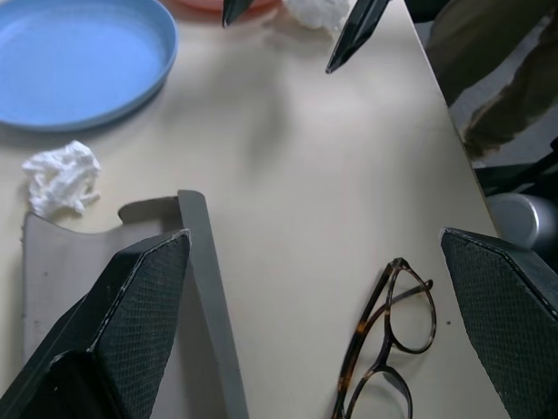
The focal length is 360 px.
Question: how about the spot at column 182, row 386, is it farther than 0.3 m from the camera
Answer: No.

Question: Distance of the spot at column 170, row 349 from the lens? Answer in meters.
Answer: 0.084 m.

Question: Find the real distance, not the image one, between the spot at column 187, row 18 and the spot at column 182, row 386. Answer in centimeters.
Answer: 34.9 cm.

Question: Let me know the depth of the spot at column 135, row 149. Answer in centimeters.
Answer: 29.1 cm.

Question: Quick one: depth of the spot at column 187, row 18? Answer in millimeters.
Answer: 374 mm.

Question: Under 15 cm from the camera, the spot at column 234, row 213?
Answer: No.

